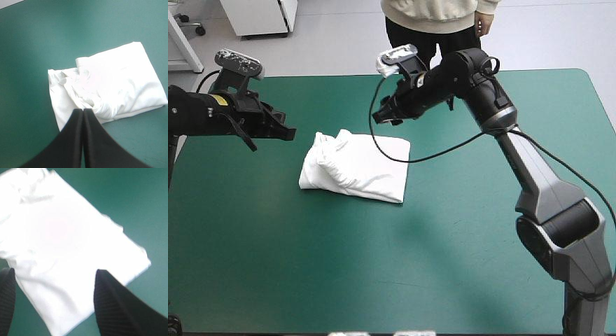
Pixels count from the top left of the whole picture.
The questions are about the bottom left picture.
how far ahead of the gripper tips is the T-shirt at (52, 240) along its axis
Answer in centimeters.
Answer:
approximately 22.2 centimeters
